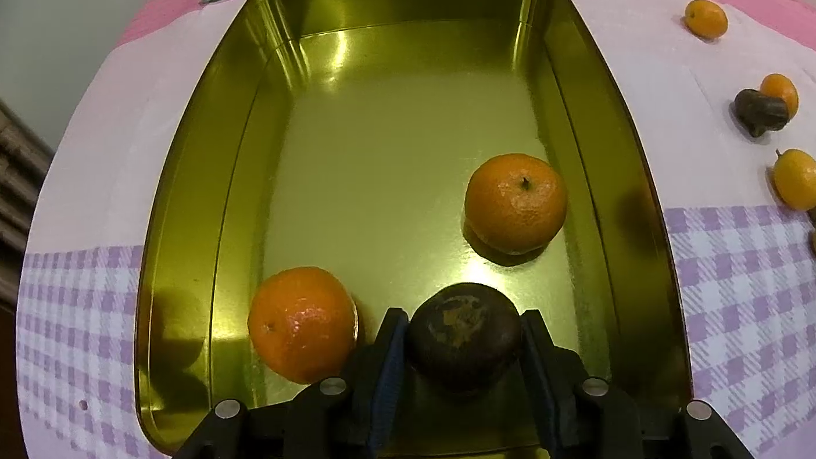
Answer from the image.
(1) need width of the dark brown round fruit
Measure in cm. Leave out the unit.
Solution: 3.3
(2) How far into the scene is the dark brown round fruit, counting from the camera (cm)? Leave out the unit.
Solution: 10.1
(3) The gold tin tray is how far from the camera (cm)? Leave out the unit.
Solution: 11.6
